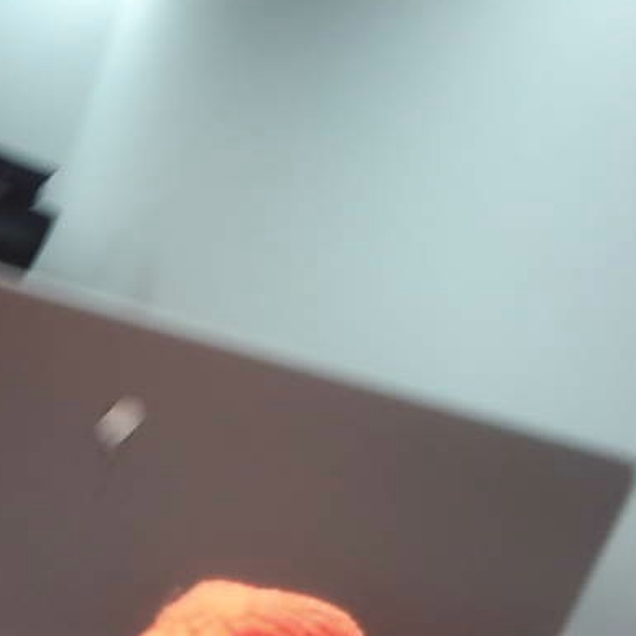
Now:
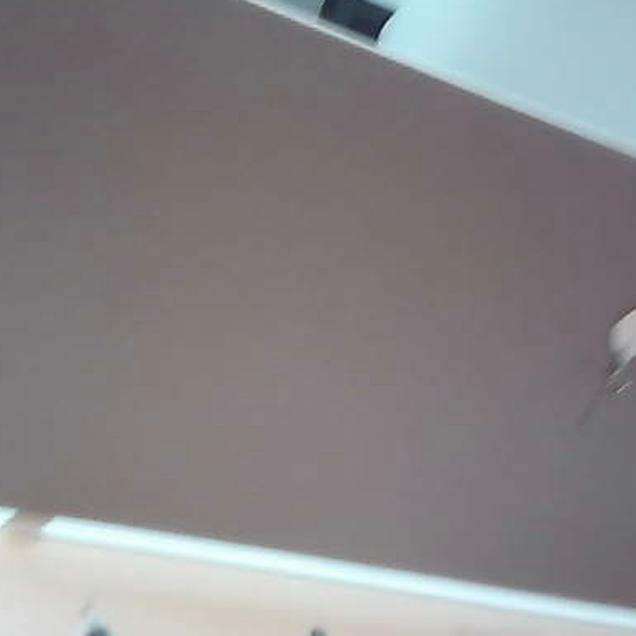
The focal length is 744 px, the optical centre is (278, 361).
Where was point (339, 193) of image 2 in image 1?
out of view
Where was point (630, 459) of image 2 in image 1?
[141, 526]
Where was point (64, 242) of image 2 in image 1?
out of view
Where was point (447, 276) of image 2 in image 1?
out of view
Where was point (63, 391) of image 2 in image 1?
out of view
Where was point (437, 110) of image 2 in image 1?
out of view
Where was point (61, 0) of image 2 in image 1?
out of view
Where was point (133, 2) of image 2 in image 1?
out of view
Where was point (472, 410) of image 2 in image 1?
out of view
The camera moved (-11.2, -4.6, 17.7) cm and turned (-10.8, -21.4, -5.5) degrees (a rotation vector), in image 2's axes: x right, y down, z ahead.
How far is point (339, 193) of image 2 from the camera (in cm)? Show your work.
Match in image 1: out of view, so can't triangulate
Depth ≈ 37.1 cm
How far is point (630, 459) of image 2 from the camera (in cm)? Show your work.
Match in image 1: (141, 526)
Lens distortion: small
Without the rotation = (141, 526) rotated by (10.8, 21.4, 5.5) degrees = (414, 382)
Disparity in x = 414 − 630 = -216 px
Pixels from centre = 414 − 278 = 136 px
Depth = (focal length × move right − pixels from centre × move ahead) / disparity = (744 × (-11.2) − 136 × 17.7) / (-216) = (-8332.8 − 2407.2) / (-216) = -10740 / (-216) = 49.7 cm
